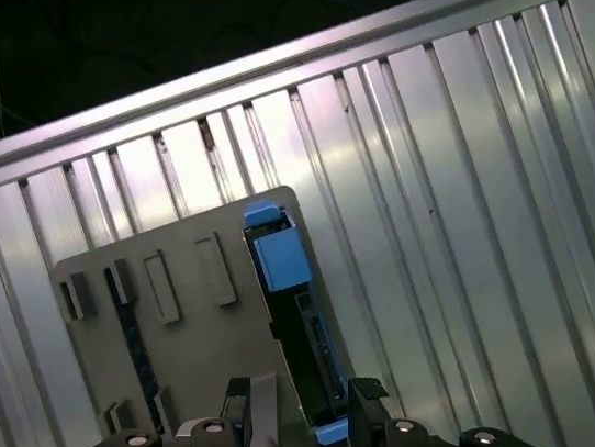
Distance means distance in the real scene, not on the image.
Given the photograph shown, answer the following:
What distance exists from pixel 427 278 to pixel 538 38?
22.3 centimetres

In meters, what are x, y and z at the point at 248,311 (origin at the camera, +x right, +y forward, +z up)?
(-0.040, 0.350, -0.071)

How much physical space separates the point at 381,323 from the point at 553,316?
14.5 cm

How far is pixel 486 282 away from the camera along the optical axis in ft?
1.216

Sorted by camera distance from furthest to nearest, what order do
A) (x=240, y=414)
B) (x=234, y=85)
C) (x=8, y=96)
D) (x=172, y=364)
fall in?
(x=8, y=96) → (x=234, y=85) → (x=172, y=364) → (x=240, y=414)

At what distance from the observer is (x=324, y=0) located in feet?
3.903

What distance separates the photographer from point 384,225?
0.369 metres

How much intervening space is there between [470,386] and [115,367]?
0.294m

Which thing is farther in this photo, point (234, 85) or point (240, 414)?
point (234, 85)

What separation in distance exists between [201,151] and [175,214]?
0.057m

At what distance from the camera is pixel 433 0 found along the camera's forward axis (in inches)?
14.57

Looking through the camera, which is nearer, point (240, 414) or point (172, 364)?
point (240, 414)

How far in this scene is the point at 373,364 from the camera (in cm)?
36.3

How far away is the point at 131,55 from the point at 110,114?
0.937 metres

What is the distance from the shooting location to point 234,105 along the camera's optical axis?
36.5cm

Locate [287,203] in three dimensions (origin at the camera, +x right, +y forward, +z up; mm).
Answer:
(-9, 356, 16)

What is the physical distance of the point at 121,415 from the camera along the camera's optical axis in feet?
1.082

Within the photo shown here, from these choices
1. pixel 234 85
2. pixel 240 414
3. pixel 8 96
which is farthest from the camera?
pixel 8 96

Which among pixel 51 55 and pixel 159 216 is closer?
pixel 159 216

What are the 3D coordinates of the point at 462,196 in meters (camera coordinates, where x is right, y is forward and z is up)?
(0.138, 0.372, 0.023)

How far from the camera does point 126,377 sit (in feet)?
1.135

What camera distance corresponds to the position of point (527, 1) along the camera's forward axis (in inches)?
14.79

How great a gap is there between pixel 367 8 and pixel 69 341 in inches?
45.38
